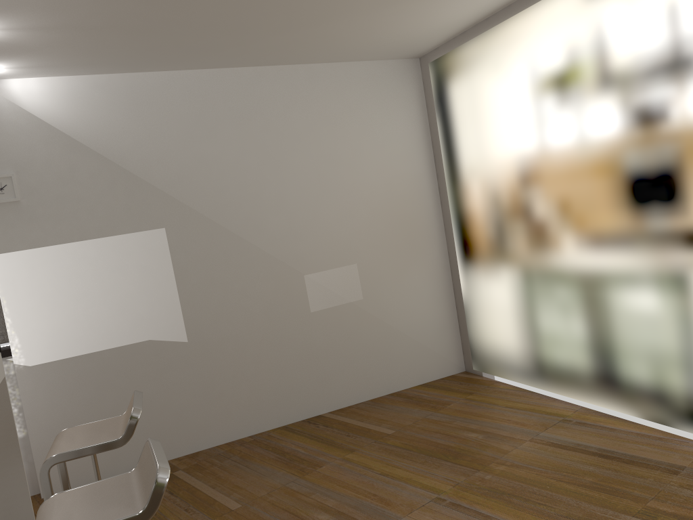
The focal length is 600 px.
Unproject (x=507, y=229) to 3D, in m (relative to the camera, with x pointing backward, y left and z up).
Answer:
(-4.44, -1.19, 0.23)

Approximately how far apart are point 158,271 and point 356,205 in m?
1.65

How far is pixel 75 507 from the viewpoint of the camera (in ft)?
6.42

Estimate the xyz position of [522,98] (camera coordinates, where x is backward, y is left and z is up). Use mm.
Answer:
(-4050, -1190, 1089)

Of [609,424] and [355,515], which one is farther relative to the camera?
[609,424]

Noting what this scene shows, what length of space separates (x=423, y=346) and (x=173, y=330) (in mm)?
2102

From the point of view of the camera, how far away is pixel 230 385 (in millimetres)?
4493

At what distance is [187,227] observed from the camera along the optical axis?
172 inches

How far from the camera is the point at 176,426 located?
4.34 meters

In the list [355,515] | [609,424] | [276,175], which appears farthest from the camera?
[276,175]

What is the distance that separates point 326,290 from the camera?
4796 millimetres

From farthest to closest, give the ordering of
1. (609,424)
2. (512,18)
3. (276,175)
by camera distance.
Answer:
(276,175) → (512,18) → (609,424)

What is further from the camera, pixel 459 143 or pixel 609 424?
pixel 459 143

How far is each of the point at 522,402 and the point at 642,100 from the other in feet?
7.26

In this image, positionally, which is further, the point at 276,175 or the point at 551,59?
the point at 276,175

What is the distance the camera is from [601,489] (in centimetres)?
297

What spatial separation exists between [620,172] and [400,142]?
202 centimetres

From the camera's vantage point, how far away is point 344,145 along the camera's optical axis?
15.9ft

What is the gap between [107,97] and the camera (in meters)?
4.14

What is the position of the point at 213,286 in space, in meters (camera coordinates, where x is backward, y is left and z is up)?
(-4.44, 0.98, -0.20)

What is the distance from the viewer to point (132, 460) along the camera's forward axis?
4.22 metres

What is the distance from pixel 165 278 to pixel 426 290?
2.17 meters

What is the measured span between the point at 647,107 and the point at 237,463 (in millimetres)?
3317
